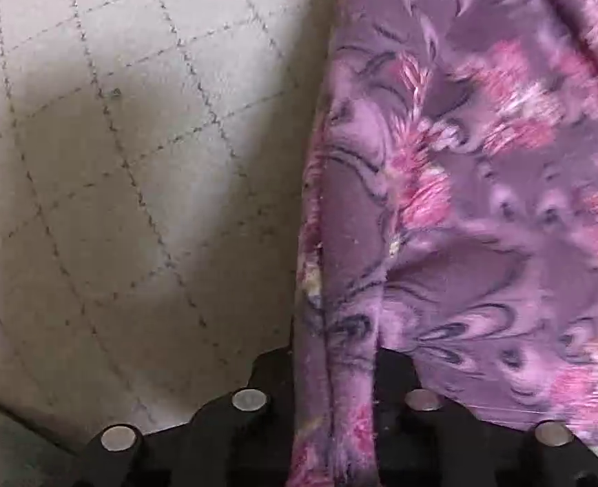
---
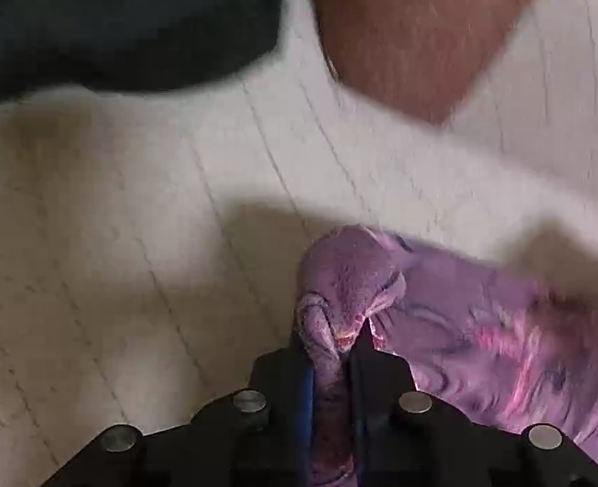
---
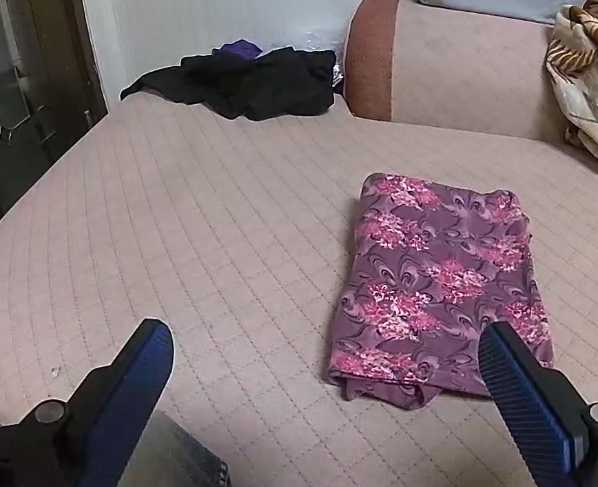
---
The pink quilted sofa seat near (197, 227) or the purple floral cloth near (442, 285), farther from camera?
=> The pink quilted sofa seat, by depth.
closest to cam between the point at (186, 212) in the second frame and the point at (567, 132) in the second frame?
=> The point at (186, 212) in the second frame is closer to the camera.
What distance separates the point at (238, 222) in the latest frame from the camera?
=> I'd estimate 0.593 m.
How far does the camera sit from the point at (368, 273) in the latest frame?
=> The camera is 0.454 m from the point at (368, 273) in the latest frame.
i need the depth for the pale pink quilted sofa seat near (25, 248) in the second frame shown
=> Depth: 0.127 m.
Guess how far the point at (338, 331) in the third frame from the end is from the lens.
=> It's 0.073 m away.
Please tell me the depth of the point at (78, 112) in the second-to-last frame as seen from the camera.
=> Its depth is about 0.146 m.
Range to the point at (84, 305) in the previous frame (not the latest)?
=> I'd estimate 0.131 m.
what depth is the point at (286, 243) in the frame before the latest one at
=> About 0.168 m from the camera.
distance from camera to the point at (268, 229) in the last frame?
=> The point at (268, 229) in the last frame sits about 0.579 m away.
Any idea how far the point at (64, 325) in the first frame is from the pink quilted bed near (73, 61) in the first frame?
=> I'd say 0.091 m.
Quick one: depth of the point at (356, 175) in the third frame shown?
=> It's roughly 0.663 m from the lens.
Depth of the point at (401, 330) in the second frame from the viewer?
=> Approximately 0.138 m.
